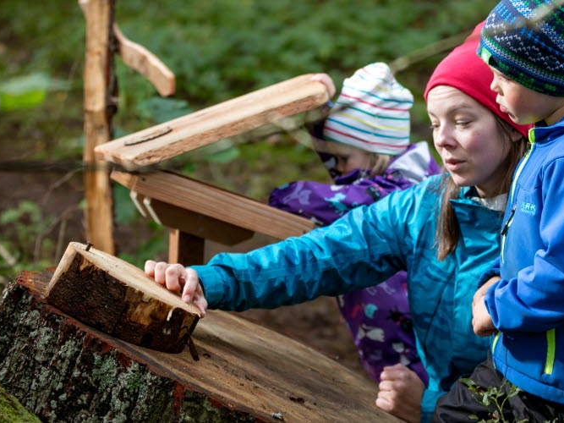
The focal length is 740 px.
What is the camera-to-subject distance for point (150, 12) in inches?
348

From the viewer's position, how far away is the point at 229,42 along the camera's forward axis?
791cm

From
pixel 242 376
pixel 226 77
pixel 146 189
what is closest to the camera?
pixel 242 376

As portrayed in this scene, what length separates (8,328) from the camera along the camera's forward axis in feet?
6.65

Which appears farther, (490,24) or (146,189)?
(146,189)

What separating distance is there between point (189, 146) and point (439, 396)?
47.0 inches

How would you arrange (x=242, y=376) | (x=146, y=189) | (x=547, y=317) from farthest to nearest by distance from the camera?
(x=146, y=189), (x=242, y=376), (x=547, y=317)

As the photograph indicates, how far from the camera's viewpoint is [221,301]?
2.18 metres

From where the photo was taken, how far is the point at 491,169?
2127 mm

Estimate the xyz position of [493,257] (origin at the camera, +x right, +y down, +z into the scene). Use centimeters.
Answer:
(67, 15, 229)

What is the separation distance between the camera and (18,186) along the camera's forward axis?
6.22 m

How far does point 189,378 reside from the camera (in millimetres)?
1848

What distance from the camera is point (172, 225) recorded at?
9.16 feet

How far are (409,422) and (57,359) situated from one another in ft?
3.96

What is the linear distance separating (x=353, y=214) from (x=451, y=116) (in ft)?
1.76

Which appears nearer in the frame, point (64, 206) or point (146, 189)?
point (146, 189)

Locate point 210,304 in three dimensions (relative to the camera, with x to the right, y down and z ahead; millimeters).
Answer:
(-206, 268, 2160)

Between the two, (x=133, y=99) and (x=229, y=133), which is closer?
(x=229, y=133)

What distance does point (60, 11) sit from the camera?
9428 millimetres

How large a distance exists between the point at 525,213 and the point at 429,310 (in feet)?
2.30

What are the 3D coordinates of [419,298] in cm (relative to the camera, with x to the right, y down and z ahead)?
(46, 29, 246)

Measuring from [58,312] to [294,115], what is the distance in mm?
1293

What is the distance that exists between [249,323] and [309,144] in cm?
85
